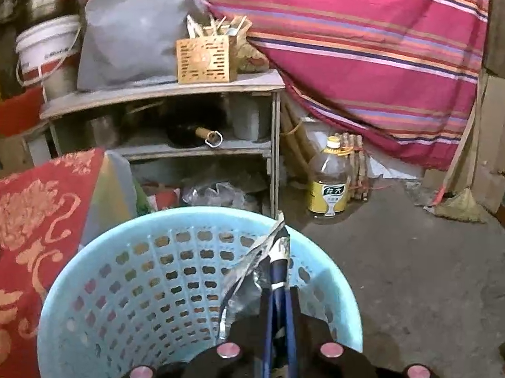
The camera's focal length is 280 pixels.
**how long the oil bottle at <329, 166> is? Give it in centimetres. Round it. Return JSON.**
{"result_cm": 31}

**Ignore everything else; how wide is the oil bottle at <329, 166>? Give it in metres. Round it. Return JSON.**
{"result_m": 0.14}

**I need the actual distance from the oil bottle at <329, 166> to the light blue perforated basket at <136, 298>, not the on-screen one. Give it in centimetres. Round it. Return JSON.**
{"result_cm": 86}

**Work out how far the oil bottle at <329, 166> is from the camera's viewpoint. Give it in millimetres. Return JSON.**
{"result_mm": 1012}

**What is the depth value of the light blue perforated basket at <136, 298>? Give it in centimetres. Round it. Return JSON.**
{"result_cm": 28}

